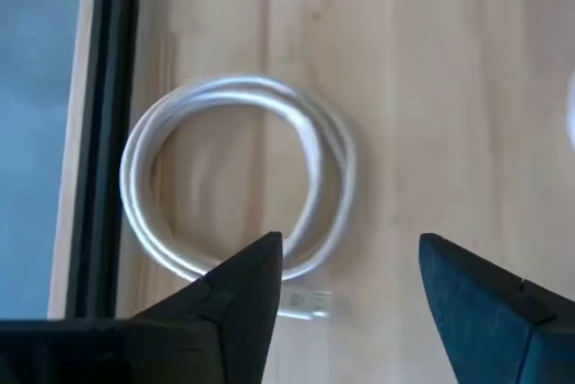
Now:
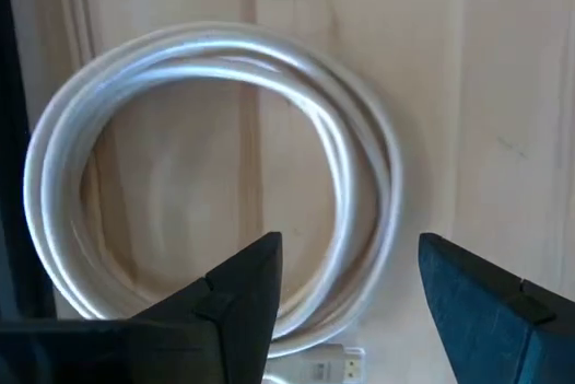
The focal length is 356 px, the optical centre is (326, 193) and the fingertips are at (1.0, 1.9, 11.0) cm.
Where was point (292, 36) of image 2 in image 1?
[288, 80]
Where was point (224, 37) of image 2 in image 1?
[246, 76]
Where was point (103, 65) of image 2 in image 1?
[173, 96]
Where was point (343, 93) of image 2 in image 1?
[318, 113]
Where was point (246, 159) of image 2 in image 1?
[255, 152]
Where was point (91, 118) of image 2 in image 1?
[163, 126]
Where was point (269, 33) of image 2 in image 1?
[274, 77]
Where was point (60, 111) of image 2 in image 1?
[145, 123]
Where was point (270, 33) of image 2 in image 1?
[274, 77]
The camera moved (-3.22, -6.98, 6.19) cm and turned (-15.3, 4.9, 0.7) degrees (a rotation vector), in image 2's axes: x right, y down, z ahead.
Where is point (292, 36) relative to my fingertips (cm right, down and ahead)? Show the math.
Match in image 1: (288, 80)
Lens distortion: small
Corrected for the turn = (288, 80) rotated by (15.3, -4.9, -0.7) degrees = (247, -39)
Shift in y = -39 − 36 = -75 px
Pixels from centre = -39 − 193 = -232 px
Depth = (focal length × move down − pixels from centre × move ahead) ÷ shift = (356 × (-6.98) − (-232) × 6.19) ÷ (-75) = (-2484.88 − (-1436.08)) ÷ (-75) = -1048.8 ÷ (-75) = 14.0 cm
Right of the camera = (x − centre x) × depth ÷ focal length = (292 − 326) × 14.0 ÷ 356 = -1.3 cm
Down from the camera = (y − centre y) × depth ÷ focal length = (36 − 193) × 14.0 ÷ 356 = -6.2 cm
Offset = (right, down, depth) − fingertips = (-1.3, -6.2, 14.0) − (1.0, 1.9, 11.0) = (-2.3, -8.1, 3.0) cm
Between the fingers? no
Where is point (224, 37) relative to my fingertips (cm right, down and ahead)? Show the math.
Match in image 1: (246, 76)
Lens distortion: small
Corrected for the turn = (246, 76) rotated by (15.3, -4.9, -0.7) degrees = (197, -46)
Shift in y = -46 − 37 = -83 px
Pixels from centre = -46 − 193 = -239 px
Depth = (focal length × move down − pixels from centre × move ahead) ÷ shift = (356 × (-6.98) − (-239) × 6.19) ÷ (-83) = (-2484.88 − (-1479.41)) ÷ (-83) = -1005.47 ÷ (-83) = 12.1 cm
Right of the camera = (x − centre x) × depth ÷ focal length = (224 − 326) × 12.1 ÷ 356 = -3.5 cm
Down from the camera = (y − centre y) × depth ÷ focal length = (37 − 193) × 12.1 ÷ 356 = -5.3 cm
Offset = (right, down, depth) − fingertips = (-3.5, -5.3, 12.1) − (1.0, 1.9, 11.0) = (-4.5, -7.2, 1.1) cm
Between the fingers? no
